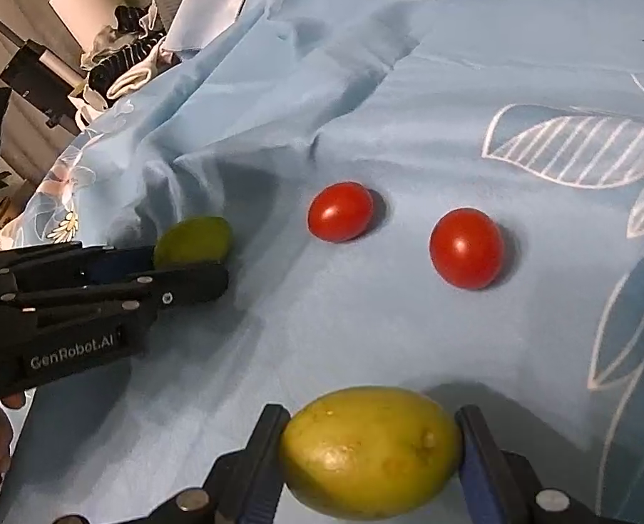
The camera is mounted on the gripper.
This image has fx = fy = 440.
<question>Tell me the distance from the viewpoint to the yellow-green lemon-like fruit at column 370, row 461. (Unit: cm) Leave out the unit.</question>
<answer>8.8</answer>
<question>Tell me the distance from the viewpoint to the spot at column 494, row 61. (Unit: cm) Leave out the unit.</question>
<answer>23.3</answer>
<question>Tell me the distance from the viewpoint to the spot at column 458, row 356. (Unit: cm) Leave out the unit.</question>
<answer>14.3</answer>
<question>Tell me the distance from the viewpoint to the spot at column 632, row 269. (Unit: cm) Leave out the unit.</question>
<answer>12.8</answer>
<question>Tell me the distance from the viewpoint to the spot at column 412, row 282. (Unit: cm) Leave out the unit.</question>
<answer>17.0</answer>
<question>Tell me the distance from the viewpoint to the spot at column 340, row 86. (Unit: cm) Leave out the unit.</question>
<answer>23.7</answer>
